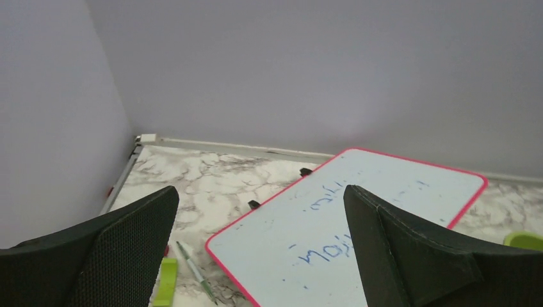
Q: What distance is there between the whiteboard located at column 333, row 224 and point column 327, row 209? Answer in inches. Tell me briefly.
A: ~1.6 inches
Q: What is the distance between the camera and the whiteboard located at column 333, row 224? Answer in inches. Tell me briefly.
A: Somewhere near 17.9 inches.
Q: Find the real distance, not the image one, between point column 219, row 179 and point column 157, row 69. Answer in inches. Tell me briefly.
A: Estimated: 10.6 inches.
